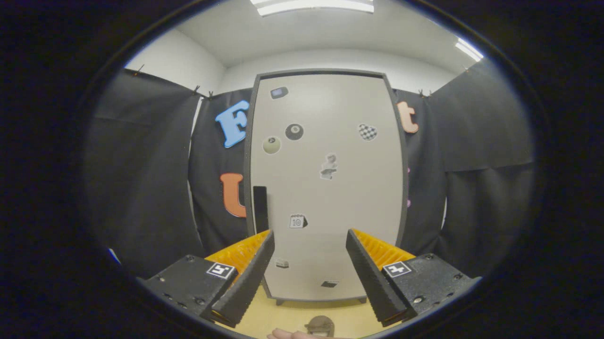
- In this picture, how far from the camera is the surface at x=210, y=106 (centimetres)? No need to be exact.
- Its depth is about 97cm.
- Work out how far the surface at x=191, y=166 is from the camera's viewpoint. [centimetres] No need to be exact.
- 90cm, roughly.
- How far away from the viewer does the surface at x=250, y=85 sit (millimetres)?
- The surface at x=250, y=85 sits about 1378mm away.
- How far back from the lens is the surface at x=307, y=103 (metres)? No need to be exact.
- About 0.35m from the camera.
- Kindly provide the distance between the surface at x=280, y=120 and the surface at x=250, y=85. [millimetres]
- Close to 1542mm.
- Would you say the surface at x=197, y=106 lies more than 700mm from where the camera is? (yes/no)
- Yes
